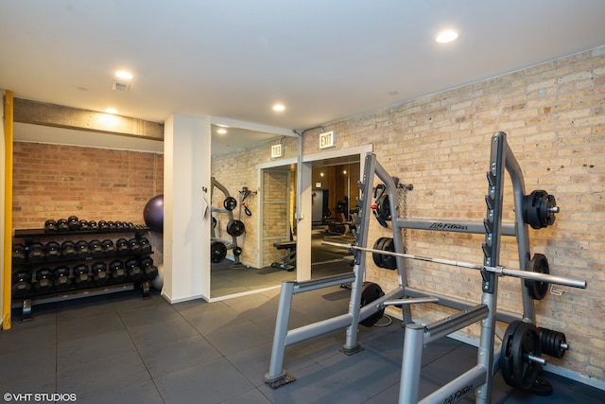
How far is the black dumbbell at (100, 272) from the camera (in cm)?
414.1
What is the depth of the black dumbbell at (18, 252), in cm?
372.9
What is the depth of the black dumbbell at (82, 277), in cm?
400.8
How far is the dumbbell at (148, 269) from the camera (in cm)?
440.2
